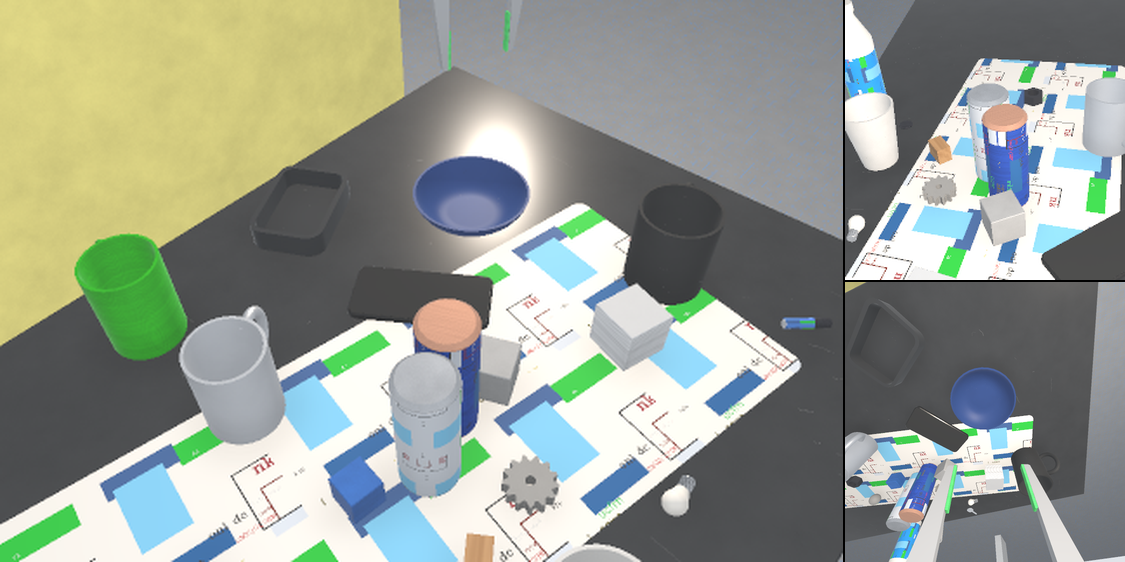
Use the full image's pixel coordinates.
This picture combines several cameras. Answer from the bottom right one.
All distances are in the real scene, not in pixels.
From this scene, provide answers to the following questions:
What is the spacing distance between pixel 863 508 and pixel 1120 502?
9.299ft

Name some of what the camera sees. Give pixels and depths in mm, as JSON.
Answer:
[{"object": "can", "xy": [919, 495], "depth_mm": 310}, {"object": "block", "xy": [994, 477], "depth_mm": 369}, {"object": "mug", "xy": [1037, 466], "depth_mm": 316}, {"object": "phone", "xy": [936, 429], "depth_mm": 331}, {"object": "cube", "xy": [942, 468], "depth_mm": 360}, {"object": "bowl", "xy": [983, 398], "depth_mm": 298}]

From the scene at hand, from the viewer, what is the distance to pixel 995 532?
224.9cm

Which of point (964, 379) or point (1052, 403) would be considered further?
point (1052, 403)

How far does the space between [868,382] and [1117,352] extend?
4.578 ft

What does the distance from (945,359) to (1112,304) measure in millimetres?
1157

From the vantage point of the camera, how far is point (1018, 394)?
0.985ft

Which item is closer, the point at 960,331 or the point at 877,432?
the point at 960,331

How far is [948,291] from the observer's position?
0.214 m

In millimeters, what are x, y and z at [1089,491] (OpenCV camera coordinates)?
(1343, 899, 1743)

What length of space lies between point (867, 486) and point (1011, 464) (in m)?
0.474

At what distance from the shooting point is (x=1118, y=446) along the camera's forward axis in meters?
1.369

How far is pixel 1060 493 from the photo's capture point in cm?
49.0

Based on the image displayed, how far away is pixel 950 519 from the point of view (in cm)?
56.1

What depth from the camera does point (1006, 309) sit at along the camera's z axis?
22.7 cm

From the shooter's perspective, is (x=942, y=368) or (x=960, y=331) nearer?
(x=960, y=331)

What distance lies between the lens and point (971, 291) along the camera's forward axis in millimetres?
214

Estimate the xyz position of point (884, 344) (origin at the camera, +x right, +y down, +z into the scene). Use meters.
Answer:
(-0.182, -0.140, 0.245)
